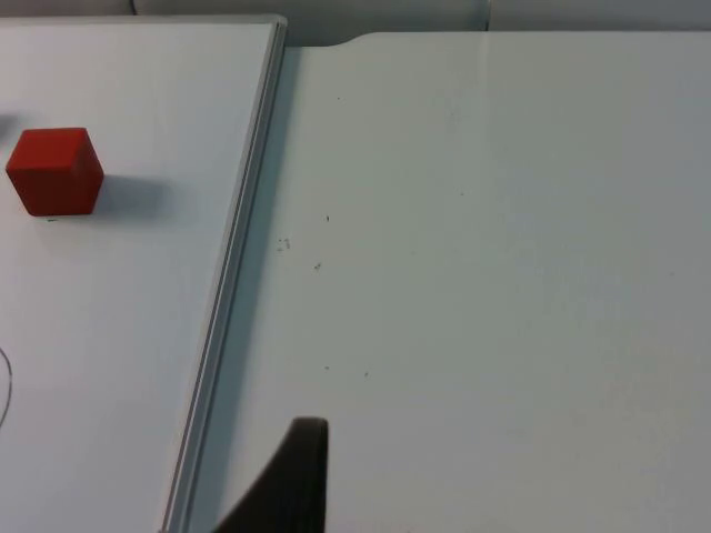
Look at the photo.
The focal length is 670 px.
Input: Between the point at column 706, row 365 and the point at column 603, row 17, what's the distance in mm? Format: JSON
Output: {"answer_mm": 454}
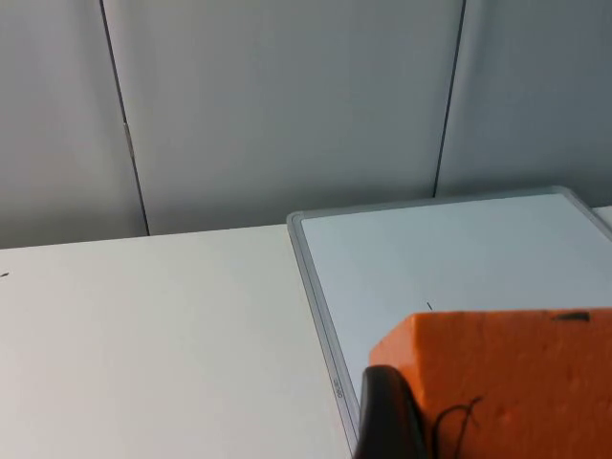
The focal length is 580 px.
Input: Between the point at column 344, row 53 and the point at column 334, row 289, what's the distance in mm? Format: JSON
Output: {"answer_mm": 279}
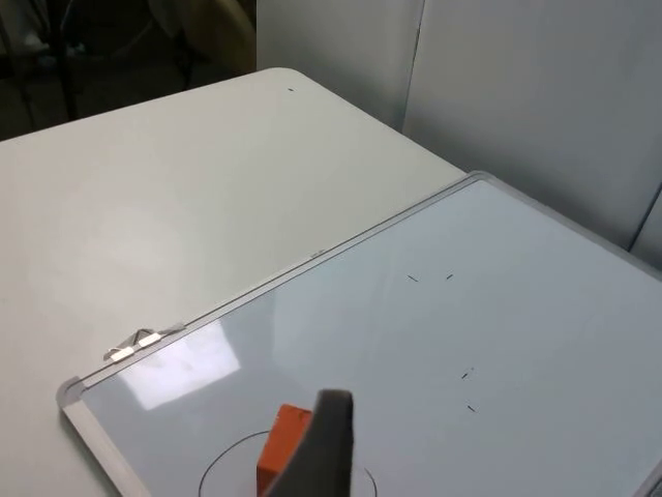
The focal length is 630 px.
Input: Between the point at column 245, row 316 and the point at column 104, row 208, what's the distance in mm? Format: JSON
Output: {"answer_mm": 244}
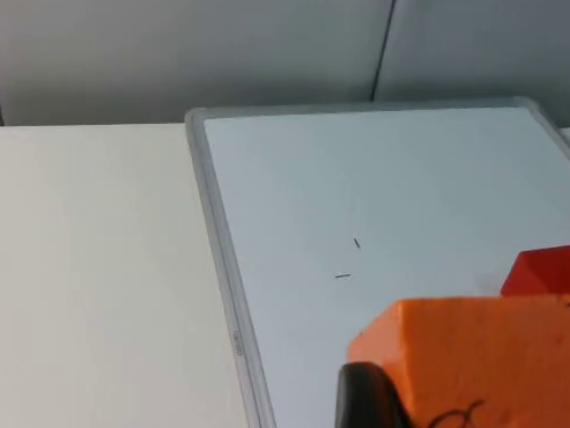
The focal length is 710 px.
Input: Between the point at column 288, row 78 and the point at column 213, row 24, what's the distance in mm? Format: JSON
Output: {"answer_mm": 105}
